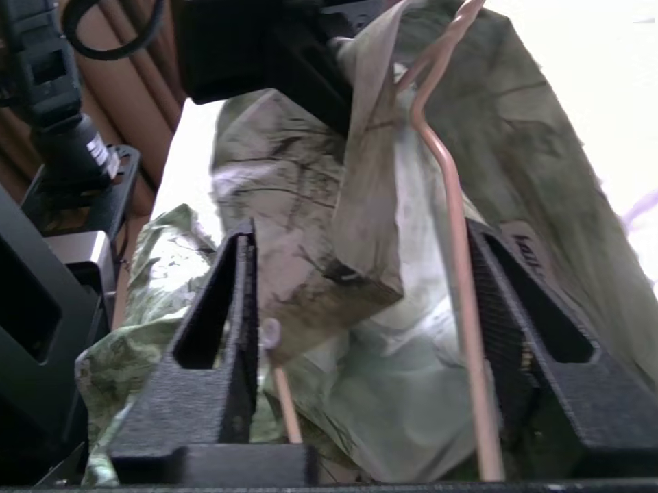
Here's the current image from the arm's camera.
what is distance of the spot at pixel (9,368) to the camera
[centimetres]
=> 35.2 cm
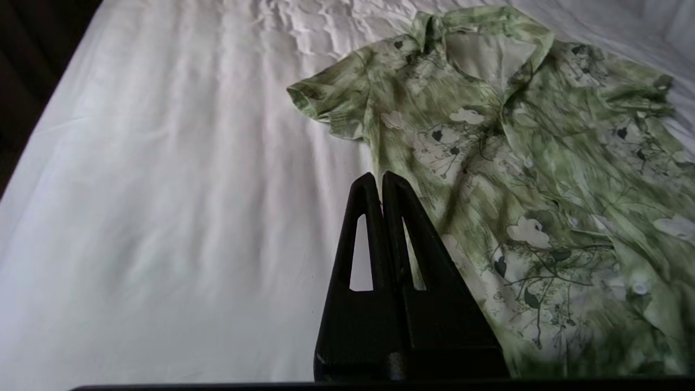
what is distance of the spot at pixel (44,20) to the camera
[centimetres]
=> 124.3 cm
